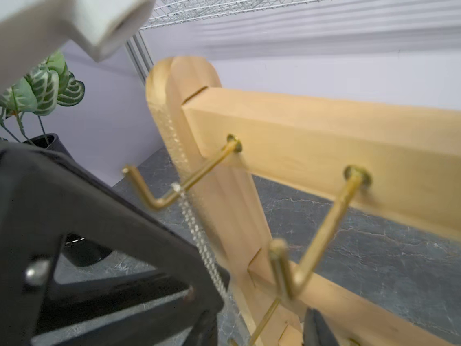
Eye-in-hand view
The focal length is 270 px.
[request] Which side is the potted plant at (47, 88) on compared to the gold hook at (216, 161) in the image, right or left?
[reply] left
[request] Down or up in the picture: which way must the potted plant at (47, 88) go to end up at the gold hook at (216, 161)?
[reply] down
[request] If the potted plant at (47, 88) stays put, does the gold hook at (216, 161) need a nudge closer to the camera or farther from the camera to meet it?
[reply] farther
